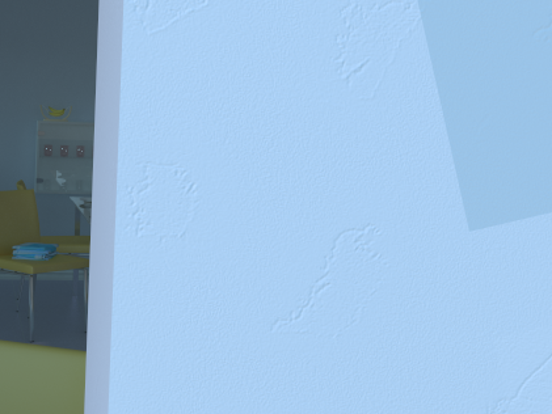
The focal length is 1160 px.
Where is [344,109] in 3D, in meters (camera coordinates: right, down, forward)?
(0.06, -0.09, 1.05)

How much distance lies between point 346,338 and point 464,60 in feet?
0.91

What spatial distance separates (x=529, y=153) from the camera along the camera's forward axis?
1106 millimetres

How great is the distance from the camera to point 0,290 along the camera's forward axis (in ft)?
22.8

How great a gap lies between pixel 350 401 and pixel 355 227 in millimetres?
163

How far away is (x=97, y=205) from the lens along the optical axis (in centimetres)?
115

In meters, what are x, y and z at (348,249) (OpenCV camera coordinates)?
(0.07, 0.04, 1.07)

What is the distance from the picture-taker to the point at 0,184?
23.7ft

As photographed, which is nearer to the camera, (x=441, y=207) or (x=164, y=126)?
(x=164, y=126)

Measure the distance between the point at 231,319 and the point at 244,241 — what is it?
71 millimetres

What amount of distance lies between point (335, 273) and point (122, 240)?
0.20 m

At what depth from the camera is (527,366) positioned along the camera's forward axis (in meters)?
1.13

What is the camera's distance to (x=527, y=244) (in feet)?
3.66

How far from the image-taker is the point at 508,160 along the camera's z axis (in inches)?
43.4

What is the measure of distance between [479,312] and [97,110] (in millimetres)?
424

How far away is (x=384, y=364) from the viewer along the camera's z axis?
1093mm

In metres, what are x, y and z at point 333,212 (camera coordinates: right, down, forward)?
(0.05, 0.01, 1.06)

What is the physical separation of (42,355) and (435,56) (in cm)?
178

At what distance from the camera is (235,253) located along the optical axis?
104 centimetres
